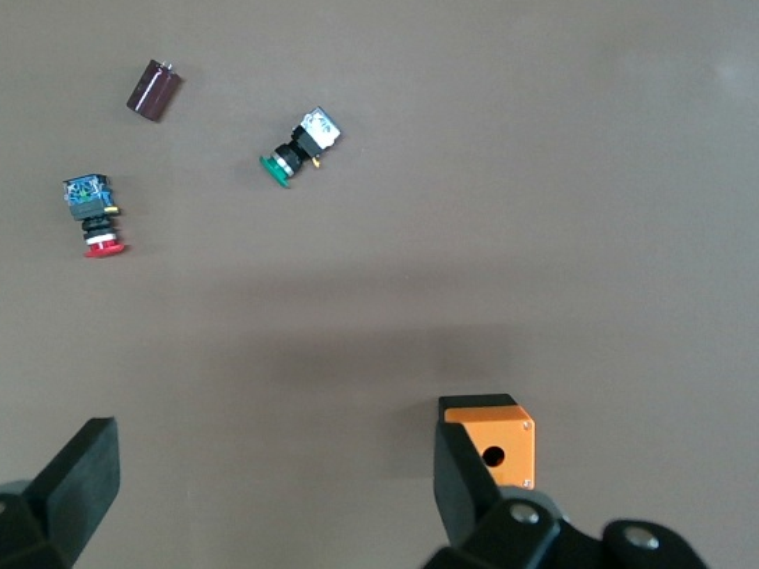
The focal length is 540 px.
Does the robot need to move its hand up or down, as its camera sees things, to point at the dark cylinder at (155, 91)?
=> up
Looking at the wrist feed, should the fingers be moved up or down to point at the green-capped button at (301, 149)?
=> up
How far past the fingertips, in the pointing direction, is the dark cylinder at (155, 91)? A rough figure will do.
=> 37 centimetres
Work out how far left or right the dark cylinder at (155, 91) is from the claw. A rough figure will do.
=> left by 14 centimetres
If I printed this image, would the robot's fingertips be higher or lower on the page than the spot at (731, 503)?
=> higher
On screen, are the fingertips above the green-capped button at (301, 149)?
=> no
